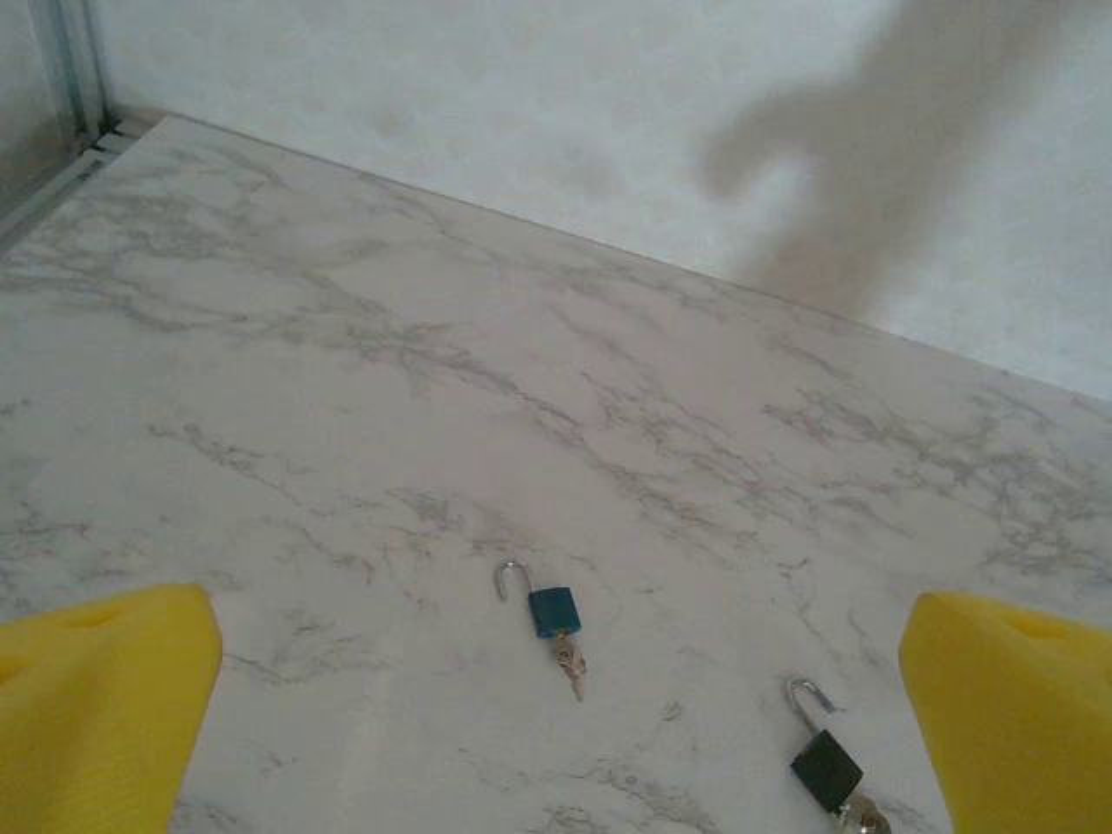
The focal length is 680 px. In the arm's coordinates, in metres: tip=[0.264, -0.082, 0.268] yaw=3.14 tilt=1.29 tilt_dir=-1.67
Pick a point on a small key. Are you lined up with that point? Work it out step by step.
Small key: pixel (570, 668)
Going straight down, the gripper lands: below the image
Gap right in the image ≈ 0.085 m
Gap up in the image ≈ 0.106 m
Image right, in the arm's axes = (cos(yaw), sin(yaw)) = (cos(3.14), sin(3.14)) = (-1.000, 0.002)
Image up, in the arm's axes = (-sin(yaw), cos(yaw)) = (-0.002, -1.000)
Move = gap right × image right + gap up × image up = 0.085 × (-1.000, 0.002) + 0.106 × (-0.002, -1.000) = (-0.085, -0.106) m
Target = tip + move = (0.264, -0.082) + (-0.085, -0.106) = (0.179, -0.188) m
Distance to move = √((-0.085)² + (-0.106)²) = 0.136 m
Lined up (within 0.02 m)? 0.136 ≥ 0.02, so no
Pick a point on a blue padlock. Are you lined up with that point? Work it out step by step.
Blue padlock: pixel (555, 610)
Going straight down, the gripper lands: below the image
Gap right in the image ≈ 0.074 m
Gap up in the image ≈ 0.135 m
Image right, in the arm's axes = (cos(yaw), sin(yaw)) = (cos(3.14), sin(3.14)) = (-1.000, 0.002)
Image up, in the arm's axes = (-sin(yaw), cos(yaw)) = (-0.002, -1.000)
Move = gap right × image right + gap up × image up = 0.074 × (-1.000, 0.002) + 0.135 × (-0.002, -1.000) = (-0.074, -0.135) m
Target = tip + move = (0.264, -0.082) + (-0.074, -0.135) = (0.190, -0.217) m
Distance to move = √((-0.074)² + (-0.135)²) = 0.154 m
Lined up (within 0.02 m)? 0.154 ≥ 0.02, so no
